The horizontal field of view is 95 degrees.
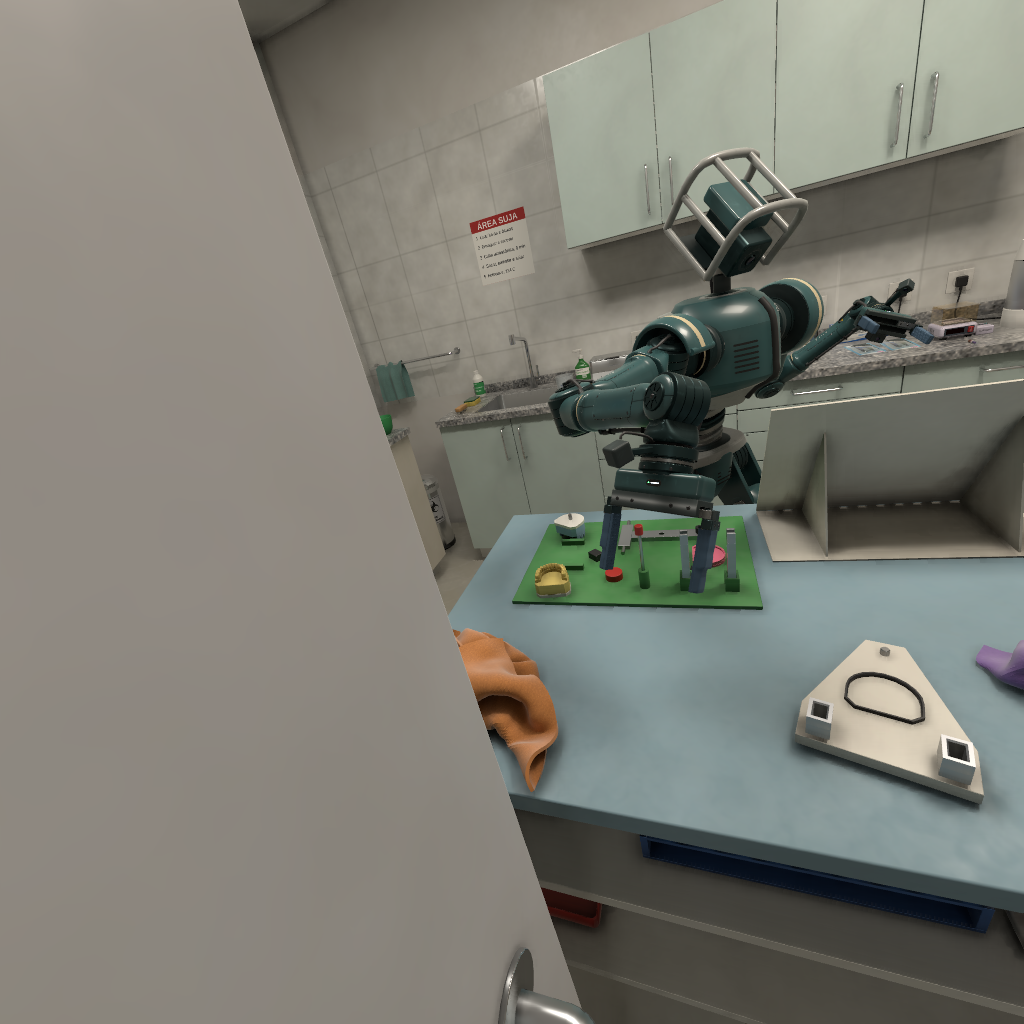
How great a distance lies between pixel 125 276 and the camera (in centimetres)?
9.9

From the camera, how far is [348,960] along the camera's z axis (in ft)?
0.483

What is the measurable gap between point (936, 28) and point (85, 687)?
2.485 meters

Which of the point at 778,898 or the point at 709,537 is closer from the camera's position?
the point at 709,537

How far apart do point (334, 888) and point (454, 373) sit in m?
2.866

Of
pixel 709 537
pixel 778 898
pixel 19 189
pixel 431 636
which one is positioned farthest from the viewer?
pixel 778 898

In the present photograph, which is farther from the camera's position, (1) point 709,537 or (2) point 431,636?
(1) point 709,537

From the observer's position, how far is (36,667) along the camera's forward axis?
82 mm

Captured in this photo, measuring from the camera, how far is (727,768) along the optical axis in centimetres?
51.8

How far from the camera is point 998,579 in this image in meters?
0.677

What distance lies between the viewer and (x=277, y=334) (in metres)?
0.137

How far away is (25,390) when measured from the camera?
8.3cm

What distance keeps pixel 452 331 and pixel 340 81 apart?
1.256 meters

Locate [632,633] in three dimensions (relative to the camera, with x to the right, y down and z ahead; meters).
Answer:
(0.192, 0.193, 0.740)

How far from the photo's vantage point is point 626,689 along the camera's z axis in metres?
0.645

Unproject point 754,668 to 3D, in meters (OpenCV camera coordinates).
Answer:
(0.328, 0.212, 0.630)

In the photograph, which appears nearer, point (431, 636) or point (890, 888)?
point (431, 636)

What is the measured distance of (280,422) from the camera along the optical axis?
13.6cm

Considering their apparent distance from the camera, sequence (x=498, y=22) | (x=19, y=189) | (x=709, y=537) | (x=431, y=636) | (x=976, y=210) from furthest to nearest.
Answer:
(x=498, y=22)
(x=976, y=210)
(x=709, y=537)
(x=431, y=636)
(x=19, y=189)

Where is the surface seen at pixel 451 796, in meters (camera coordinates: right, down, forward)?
(-0.028, 0.131, 0.214)

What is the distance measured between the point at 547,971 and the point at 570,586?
577 millimetres

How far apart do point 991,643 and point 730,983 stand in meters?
0.609

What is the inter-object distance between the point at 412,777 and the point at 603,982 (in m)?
1.184
